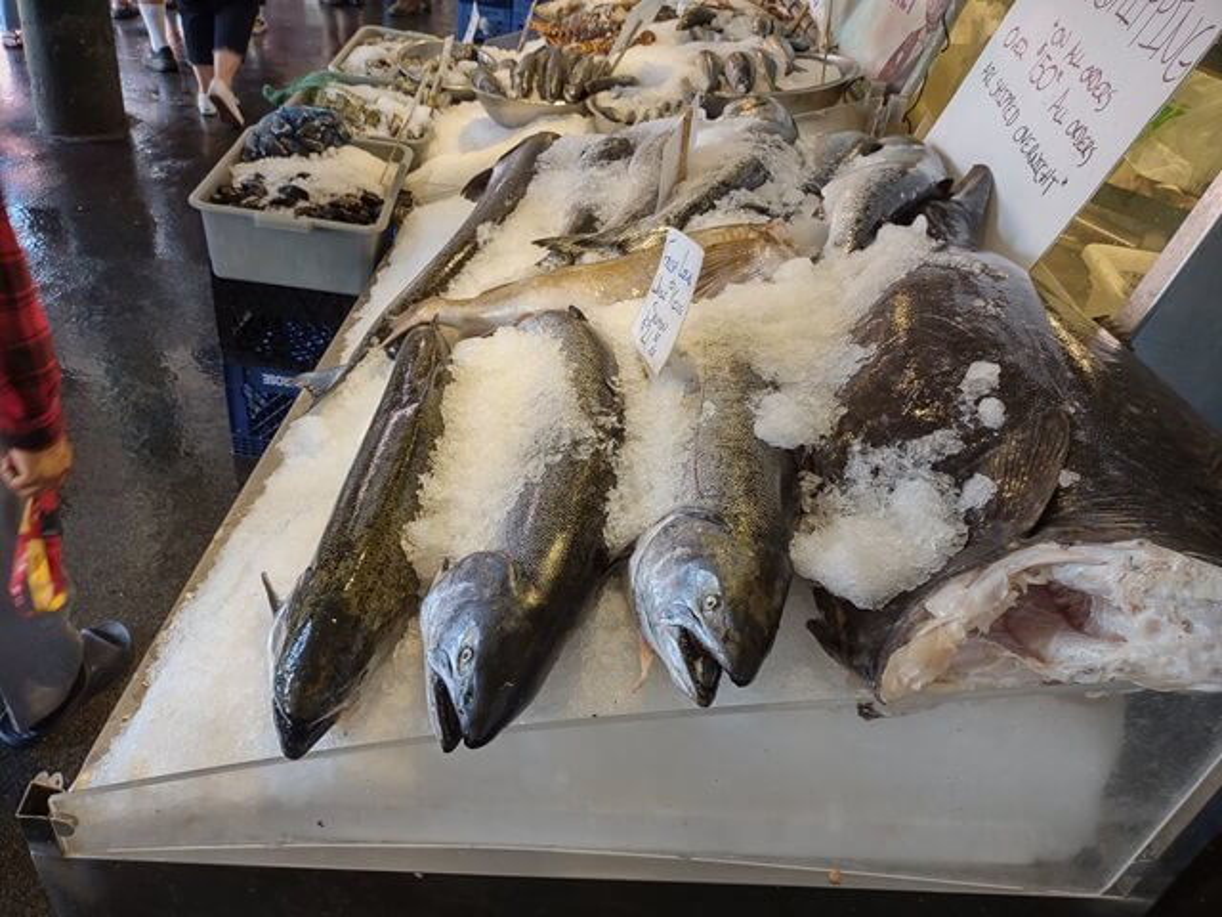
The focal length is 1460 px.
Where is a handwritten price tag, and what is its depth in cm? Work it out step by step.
Position in the image: (667, 300)
Endpoints: (650, 371), (686, 237)
Apparent size = sqrt((686 - 650)^2 + (371 - 237)^2) = 139 px
True size ≈ 21.4 cm
Depth = focal length * true size / apparent size = 1460 * 21.4 / 139 = 224.8 cm
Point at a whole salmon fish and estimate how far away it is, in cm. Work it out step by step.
Position in the image: (527, 562)
Endpoints: (451, 749), (608, 352)
Apparent size = sqrt((608 - 451)^2 + (749 - 352)^2) = 427 px
True size ≈ 57.7 cm
Depth = focal length * true size / apparent size = 1460 * 57.7 / 427 = 197.3 cm
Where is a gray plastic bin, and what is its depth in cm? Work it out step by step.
Position in the image: (296, 234)
Endpoints: (209, 239), (388, 226)
Apparent size = sqrt((388 - 209)^2 + (239 - 226)^2) = 179 px
True size ≈ 37.8 cm
Depth = focal length * true size / apparent size = 1460 * 37.8 / 179 = 308.3 cm
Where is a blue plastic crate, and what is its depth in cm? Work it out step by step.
Position in the image: (256, 405)
Endpoints: (249, 455), (262, 367)
Apparent size = sqrt((262 - 249)^2 + (455 - 367)^2) = 89 px
True size ≈ 21.0 cm
Depth = focal length * true size / apparent size = 1460 * 21.0 / 89 = 344.5 cm
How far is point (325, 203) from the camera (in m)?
3.10
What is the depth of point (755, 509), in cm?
205.0
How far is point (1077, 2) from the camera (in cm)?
267.4
